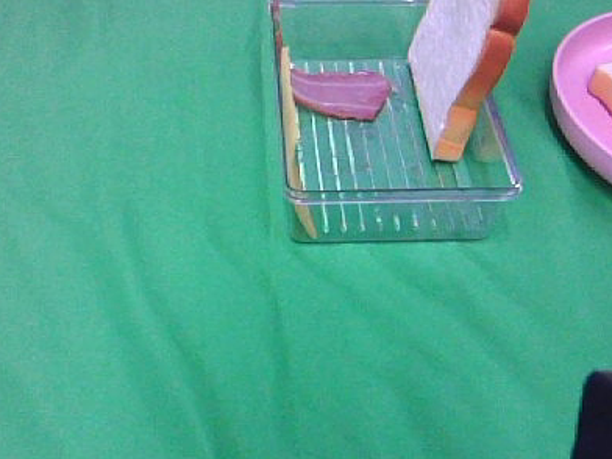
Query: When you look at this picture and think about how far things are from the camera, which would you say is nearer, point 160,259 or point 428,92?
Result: For point 160,259 versus point 428,92, closer to the camera is point 160,259.
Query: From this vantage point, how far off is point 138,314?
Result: The depth at point 138,314 is 417 millimetres.
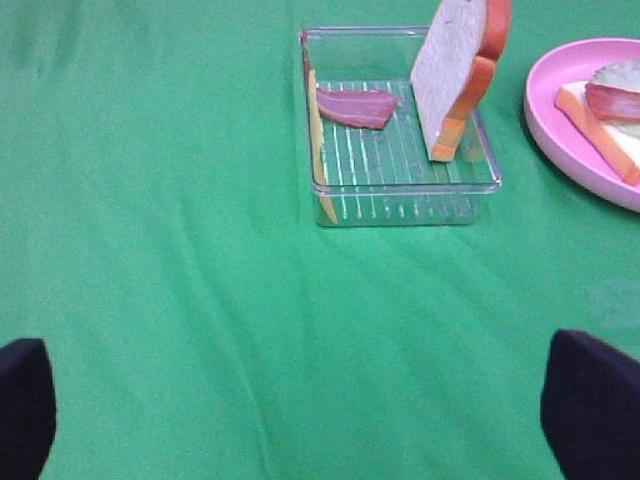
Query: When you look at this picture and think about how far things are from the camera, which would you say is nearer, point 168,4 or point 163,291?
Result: For point 168,4 versus point 163,291, closer to the camera is point 163,291.
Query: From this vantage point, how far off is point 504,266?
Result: The depth at point 504,266 is 445 millimetres.
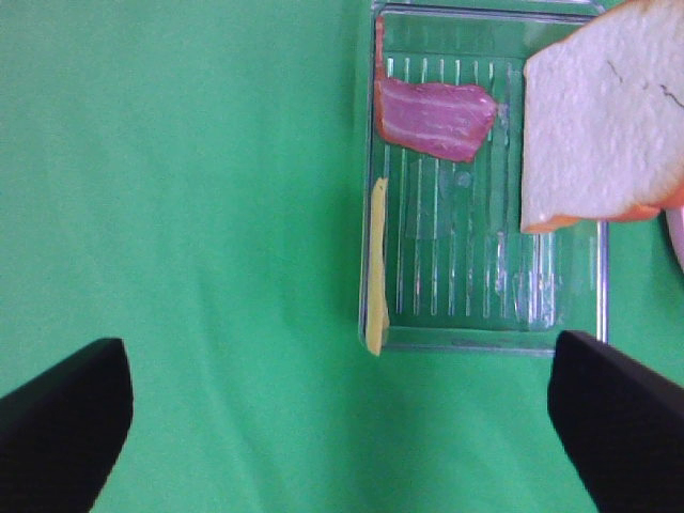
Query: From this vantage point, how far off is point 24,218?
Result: The depth at point 24,218 is 316 millimetres.
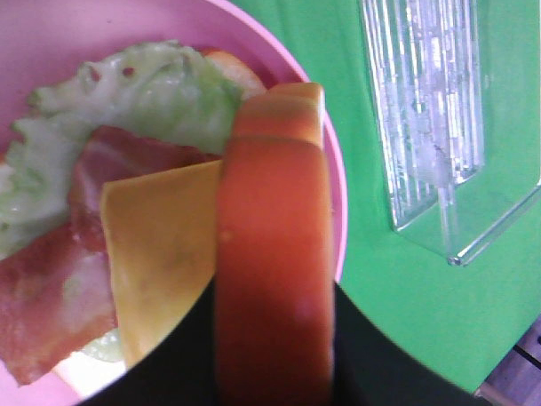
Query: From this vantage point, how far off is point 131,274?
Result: The depth at point 131,274 is 133 millimetres.
